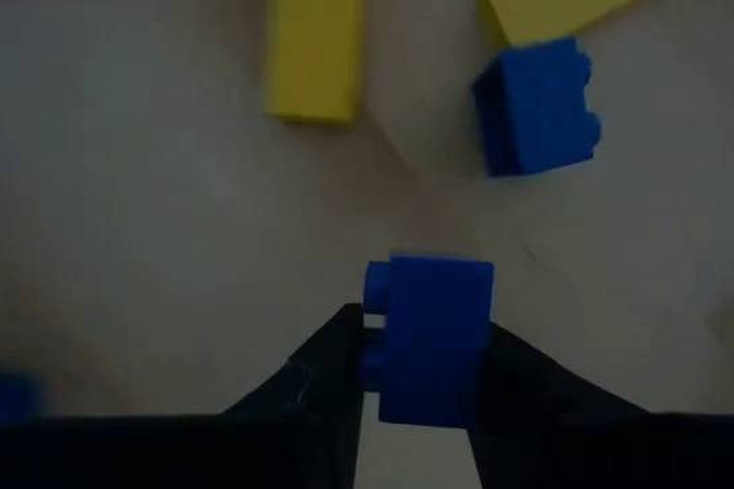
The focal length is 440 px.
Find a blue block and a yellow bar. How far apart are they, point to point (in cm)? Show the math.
Blue block: at (537, 122), depth ≈ 11.2 cm
Yellow bar: at (314, 42), depth ≈ 12.5 cm
Gap across the image ≈ 6.4 cm
Depth gap = 12.5 − 11.2 = 1.3 cm
Total distance = √(gap across the image² + depth gap²) = √(6.4² + 1.3²) = 6.5 cm
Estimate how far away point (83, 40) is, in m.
0.140
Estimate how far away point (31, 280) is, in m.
0.152
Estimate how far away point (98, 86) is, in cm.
14.2
